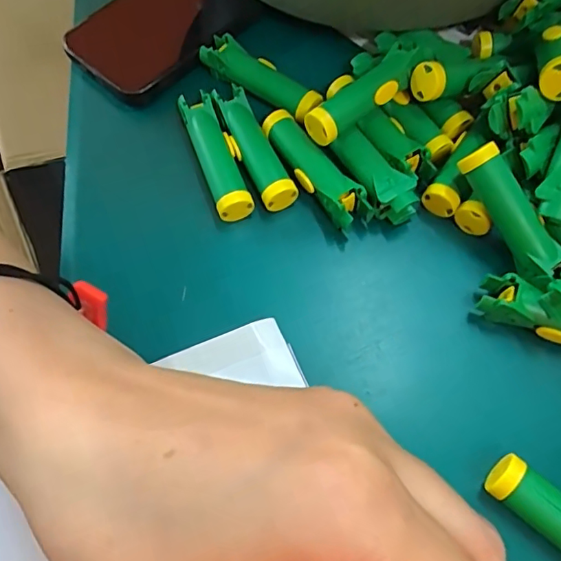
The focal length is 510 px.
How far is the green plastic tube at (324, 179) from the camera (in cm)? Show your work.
Edge pixels: (274, 111), (368, 220)
Real size ~ 8.0 cm
Size in the image = sqrt((368 - 274)**2 + (220 - 111)**2) = 144 px
Depth = focal length * real size / size in the image = 510 * 8.0 / 144 = 28.3 cm
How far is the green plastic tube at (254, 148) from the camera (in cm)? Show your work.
Edge pixels: (213, 90), (277, 212)
Real size ~ 7.8 cm
Size in the image = sqrt((277 - 213)**2 + (212 - 90)**2) = 138 px
Depth = focal length * real size / size in the image = 510 * 7.8 / 138 = 28.8 cm
